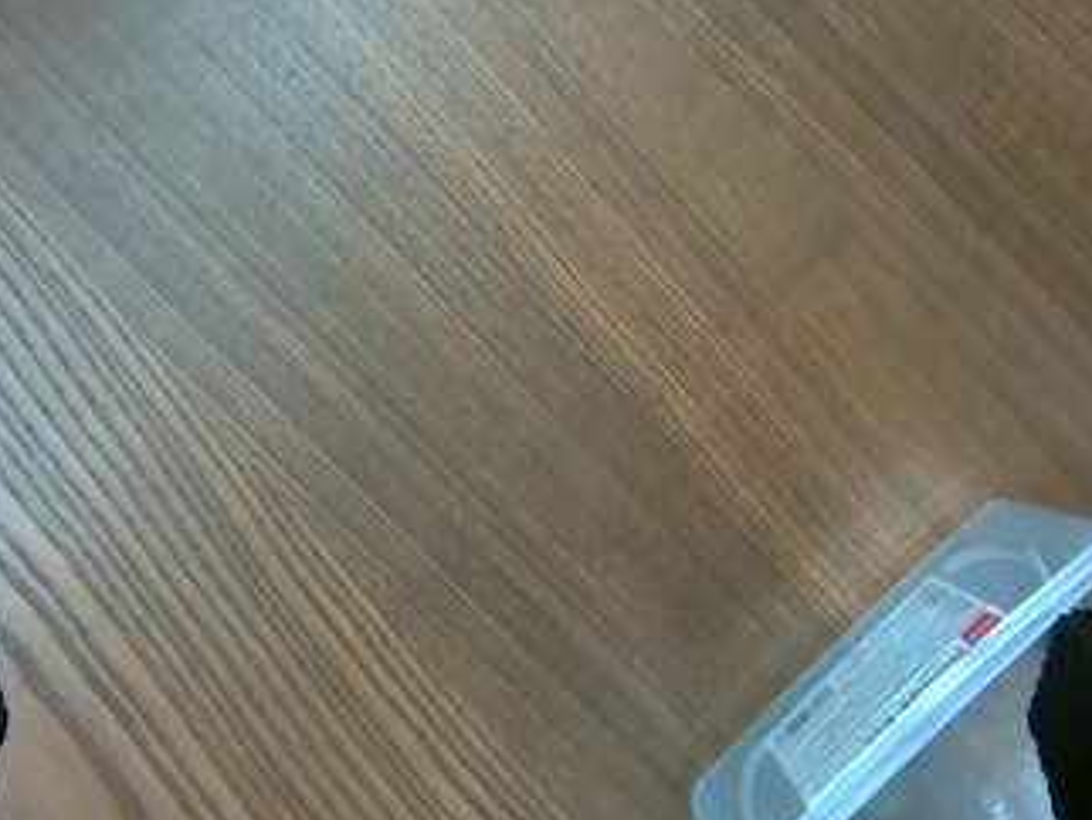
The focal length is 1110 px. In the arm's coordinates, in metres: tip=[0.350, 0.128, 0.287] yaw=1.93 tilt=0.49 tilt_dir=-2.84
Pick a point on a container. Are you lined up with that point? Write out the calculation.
Container: pixel (876, 781)
Spot straight below the gripper: (498, 392)
Error right in the picture ≈ 0.104 m
Error up in the picture ≈ -0.099 m
Picture right, in the arm's axes = (cos(yaw), sin(yaw)) = (cos(1.93), sin(1.93)) = (-0.352, 0.936)
Picture up, in the arm's axes = (-sin(yaw), cos(yaw)) = (-0.936, -0.352)
Move = error right × picture right + error up × picture up = 0.104 × (-0.352, 0.936) + (-0.099) × (-0.936, -0.352) = (0.056, 0.132) m
New position = tip + move = (0.350, 0.128) + (0.056, 0.132) = (0.406, 0.260) m
Distance to move = √(0.056² + 0.132²) = 0.143 m
Lined up (within 0.02 m)? 0.143 ≥ 0.02, so no
